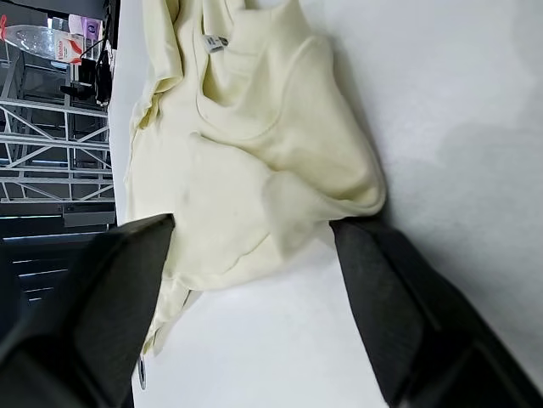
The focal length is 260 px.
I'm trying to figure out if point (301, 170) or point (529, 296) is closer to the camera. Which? It looks like point (529, 296) is nearer.
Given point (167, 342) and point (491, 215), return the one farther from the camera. I think point (167, 342).
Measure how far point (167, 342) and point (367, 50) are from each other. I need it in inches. About 13in, straight-line.
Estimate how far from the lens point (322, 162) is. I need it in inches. Depth: 3in.
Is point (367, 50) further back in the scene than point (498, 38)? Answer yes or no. Yes.
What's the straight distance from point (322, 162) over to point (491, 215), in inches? Just about 2in.
